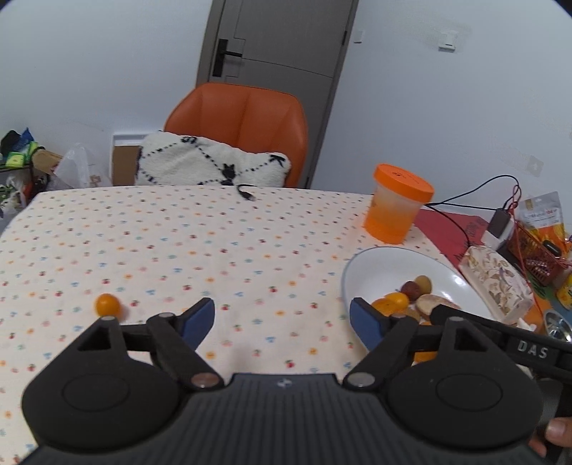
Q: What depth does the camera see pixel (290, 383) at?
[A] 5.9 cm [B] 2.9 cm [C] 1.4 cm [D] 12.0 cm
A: A
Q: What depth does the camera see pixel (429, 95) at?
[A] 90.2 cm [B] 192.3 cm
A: A
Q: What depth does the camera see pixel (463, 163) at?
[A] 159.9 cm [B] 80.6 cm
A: B
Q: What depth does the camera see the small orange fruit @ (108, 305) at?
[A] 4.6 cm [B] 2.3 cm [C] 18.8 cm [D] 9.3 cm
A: C
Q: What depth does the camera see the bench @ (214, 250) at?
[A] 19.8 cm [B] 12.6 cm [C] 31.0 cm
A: C
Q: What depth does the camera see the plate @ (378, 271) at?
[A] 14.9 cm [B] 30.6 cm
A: B
